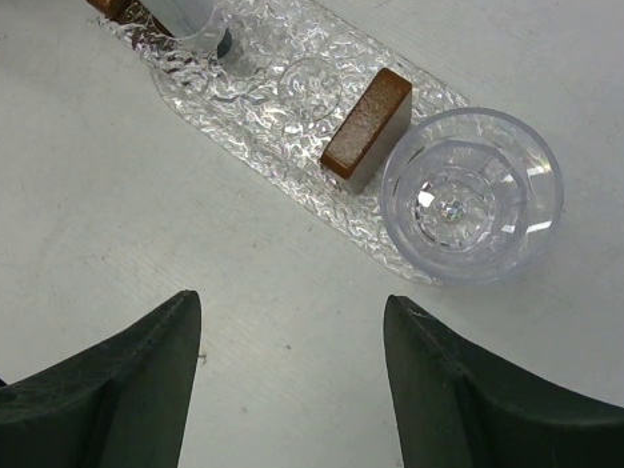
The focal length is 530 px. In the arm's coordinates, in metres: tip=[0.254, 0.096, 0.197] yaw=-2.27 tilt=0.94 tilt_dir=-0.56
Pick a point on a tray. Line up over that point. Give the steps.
Tray: at (276, 123)
Spot straight below the gripper: (349, 288)
Gap right in the picture: about -0.049 m
Gap up in the picture: about 0.111 m
Picture right, in the arm's axes = (cos(yaw), sin(yaw)) = (cos(-2.27), sin(-2.27)) = (-0.644, -0.765)
Picture up, in the arm's axes = (-sin(yaw), cos(yaw)) = (0.765, -0.644)
Move = gap right * picture right + gap up * picture up = -0.049 * (-0.644, -0.765) + 0.111 * (0.765, -0.644) = (0.116, -0.034) m
Goal = tip + move = (0.254, 0.096) + (0.116, -0.034) = (0.370, 0.062) m
Length of the move = sqrt(0.116^2 + (-0.034)^2) = 0.121 m
Lined up before moving (within 0.02 m)? 0.121 >= 0.02, so no
